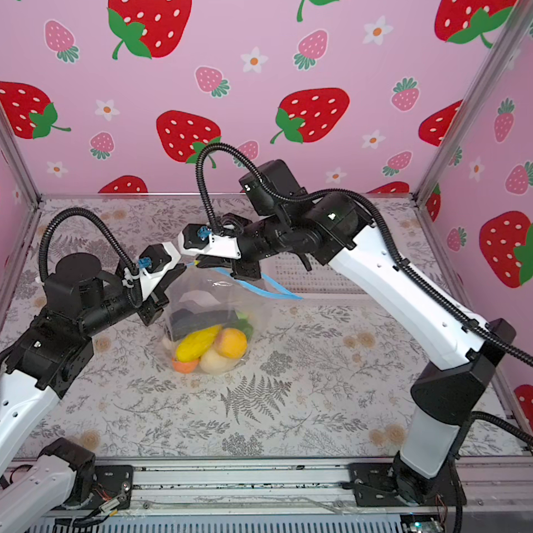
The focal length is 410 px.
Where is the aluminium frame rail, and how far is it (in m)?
(173, 504), 0.743 m
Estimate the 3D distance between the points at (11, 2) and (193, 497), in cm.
105.0
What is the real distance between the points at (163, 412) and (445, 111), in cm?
101.9
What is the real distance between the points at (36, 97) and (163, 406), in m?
0.803
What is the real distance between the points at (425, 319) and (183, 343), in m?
0.500
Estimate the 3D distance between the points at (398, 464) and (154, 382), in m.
0.485
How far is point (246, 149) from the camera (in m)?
1.161
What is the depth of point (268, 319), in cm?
98.4
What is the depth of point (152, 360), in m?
0.919
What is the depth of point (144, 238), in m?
1.140
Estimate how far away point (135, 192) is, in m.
1.277
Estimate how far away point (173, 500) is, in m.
0.750
